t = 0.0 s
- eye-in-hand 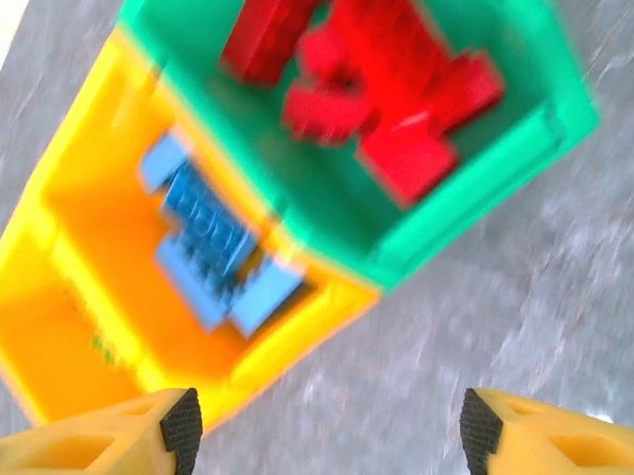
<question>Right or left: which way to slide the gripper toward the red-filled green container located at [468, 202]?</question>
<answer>right</answer>
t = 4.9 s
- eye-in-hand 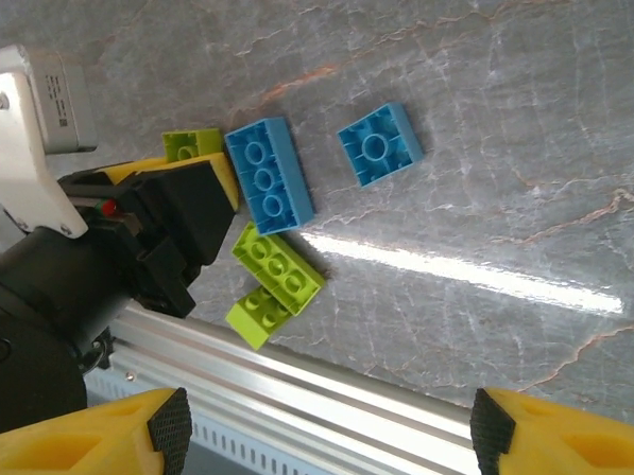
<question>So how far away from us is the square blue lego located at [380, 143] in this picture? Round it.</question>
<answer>0.21 m</answer>
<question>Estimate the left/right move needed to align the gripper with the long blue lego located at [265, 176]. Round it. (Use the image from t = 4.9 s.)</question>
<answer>left: 0.04 m</answer>
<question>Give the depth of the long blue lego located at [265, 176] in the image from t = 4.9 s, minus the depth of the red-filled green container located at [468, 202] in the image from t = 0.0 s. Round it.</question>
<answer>0.06 m</answer>
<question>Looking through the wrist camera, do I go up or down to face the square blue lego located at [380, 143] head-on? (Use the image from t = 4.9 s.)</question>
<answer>up</answer>
